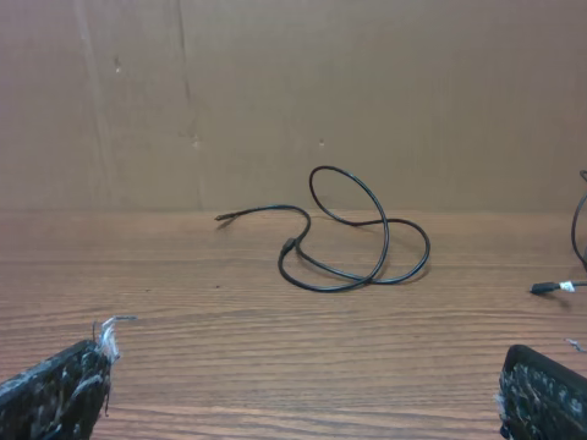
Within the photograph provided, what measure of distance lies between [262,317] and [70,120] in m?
0.444

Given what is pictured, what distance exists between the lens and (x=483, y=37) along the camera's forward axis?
0.513 m

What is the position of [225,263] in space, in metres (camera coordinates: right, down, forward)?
(-0.083, 0.053, 0.494)

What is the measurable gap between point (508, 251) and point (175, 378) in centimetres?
41.7

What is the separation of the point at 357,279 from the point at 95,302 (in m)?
0.285

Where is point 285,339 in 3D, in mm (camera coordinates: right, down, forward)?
(-7, 110, 368)

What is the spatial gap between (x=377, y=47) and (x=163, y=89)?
0.309m

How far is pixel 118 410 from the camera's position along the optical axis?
30.6 centimetres

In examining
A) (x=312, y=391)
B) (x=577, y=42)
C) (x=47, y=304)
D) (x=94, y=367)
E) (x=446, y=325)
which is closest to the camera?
(x=94, y=367)

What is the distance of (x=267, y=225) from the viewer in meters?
0.587

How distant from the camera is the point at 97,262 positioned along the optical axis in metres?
0.509

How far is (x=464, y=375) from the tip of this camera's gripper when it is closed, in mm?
279

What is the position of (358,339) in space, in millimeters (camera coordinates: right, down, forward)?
(61, 110, 364)

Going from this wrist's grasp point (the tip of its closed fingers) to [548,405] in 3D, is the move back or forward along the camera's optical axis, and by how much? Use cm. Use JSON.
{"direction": "back", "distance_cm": 2.0}

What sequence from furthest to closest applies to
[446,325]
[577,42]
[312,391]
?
[577,42] > [446,325] > [312,391]

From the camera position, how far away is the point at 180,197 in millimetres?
648

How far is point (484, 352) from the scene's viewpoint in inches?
13.39

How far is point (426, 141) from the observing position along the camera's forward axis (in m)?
0.577

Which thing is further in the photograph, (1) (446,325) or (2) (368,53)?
(2) (368,53)

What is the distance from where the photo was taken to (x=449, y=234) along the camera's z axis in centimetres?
54.3

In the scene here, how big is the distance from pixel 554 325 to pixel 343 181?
343 mm

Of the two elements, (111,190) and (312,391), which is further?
(111,190)

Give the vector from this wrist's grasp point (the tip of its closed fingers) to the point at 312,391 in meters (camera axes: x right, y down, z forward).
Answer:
(0.011, 0.101, 0.218)

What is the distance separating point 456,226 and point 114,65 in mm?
540

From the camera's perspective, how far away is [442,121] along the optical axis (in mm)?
564

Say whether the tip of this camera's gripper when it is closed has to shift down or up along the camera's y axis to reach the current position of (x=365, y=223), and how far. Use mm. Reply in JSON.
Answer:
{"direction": "up", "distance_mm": 30}

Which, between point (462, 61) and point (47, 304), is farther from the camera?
point (462, 61)
